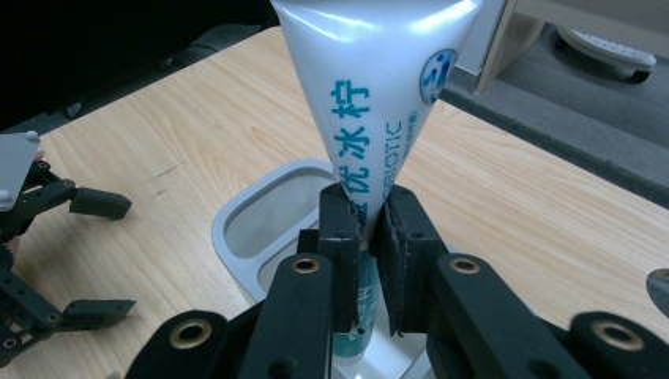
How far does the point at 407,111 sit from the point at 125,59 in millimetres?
1550

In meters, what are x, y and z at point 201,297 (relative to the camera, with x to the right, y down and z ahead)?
(-0.099, 0.080, 0.255)

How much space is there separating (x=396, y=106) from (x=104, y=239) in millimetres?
306

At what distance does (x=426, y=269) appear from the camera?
7.8cm

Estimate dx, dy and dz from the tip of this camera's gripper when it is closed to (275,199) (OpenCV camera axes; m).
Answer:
(-0.041, -0.003, 0.078)

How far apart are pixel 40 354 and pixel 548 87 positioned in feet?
5.366

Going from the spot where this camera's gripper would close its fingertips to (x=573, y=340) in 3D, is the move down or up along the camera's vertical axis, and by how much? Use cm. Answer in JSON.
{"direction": "down", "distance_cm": 1.7}

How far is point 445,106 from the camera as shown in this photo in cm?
39.1

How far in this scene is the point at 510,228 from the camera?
11.49 inches

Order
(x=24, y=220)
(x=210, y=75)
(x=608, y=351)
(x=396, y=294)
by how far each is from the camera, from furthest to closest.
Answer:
(x=210, y=75) → (x=24, y=220) → (x=396, y=294) → (x=608, y=351)

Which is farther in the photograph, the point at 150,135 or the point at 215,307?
the point at 150,135

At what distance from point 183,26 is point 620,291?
1.599 metres

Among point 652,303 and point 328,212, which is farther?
point 652,303

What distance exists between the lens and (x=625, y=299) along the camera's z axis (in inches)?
9.97

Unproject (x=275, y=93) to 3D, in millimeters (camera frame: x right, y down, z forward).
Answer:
(-69, -115, 407)

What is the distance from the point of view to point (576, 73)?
141.4cm

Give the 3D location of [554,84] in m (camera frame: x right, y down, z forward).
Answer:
(0.894, -0.427, 1.370)

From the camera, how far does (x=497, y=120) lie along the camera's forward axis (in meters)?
1.243

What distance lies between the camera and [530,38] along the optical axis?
147.7cm

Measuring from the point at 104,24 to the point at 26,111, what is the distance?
0.398 m

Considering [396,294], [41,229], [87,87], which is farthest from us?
[87,87]

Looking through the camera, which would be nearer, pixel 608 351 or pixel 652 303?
pixel 608 351

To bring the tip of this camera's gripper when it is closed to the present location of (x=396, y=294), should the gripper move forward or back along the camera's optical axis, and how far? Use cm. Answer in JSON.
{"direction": "back", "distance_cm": 3.1}

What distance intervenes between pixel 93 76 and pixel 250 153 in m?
1.260

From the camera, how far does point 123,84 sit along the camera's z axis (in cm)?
136.6

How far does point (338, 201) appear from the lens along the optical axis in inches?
3.62

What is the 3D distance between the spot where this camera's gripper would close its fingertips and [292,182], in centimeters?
8.6
